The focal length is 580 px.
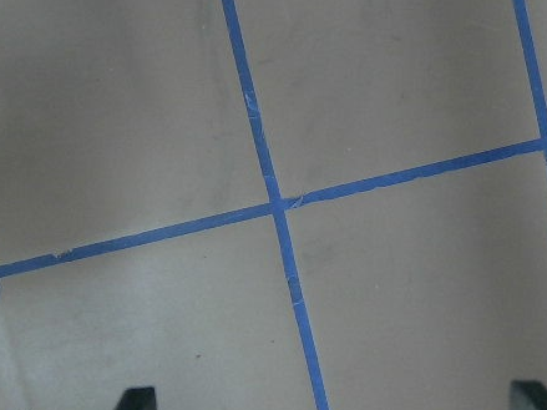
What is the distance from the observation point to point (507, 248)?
1.629 ft

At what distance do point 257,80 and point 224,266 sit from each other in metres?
0.158

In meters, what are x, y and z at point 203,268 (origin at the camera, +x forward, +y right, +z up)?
(0.493, -0.059, -0.054)

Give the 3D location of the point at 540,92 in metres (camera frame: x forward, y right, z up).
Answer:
(0.485, 0.227, 0.095)

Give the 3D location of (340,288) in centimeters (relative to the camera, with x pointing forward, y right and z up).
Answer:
(49.7, 5.8, -7.1)

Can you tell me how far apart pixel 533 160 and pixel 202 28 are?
0.302m

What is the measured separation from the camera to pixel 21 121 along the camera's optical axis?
18.88 inches

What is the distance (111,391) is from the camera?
50.1cm

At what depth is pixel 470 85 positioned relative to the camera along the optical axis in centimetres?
48.4

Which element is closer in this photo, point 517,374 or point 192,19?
point 192,19

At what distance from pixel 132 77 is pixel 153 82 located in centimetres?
1.8

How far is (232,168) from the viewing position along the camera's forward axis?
48.6 cm

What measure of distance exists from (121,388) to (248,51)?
304mm

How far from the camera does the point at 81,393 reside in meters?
0.501

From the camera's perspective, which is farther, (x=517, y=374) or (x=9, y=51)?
(x=517, y=374)

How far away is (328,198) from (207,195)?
0.334 feet

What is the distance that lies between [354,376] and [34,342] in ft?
0.898

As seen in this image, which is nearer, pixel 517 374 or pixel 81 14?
pixel 81 14

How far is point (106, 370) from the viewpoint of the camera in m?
0.500

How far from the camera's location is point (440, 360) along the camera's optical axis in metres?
0.504

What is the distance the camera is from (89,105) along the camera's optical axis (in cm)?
48.0
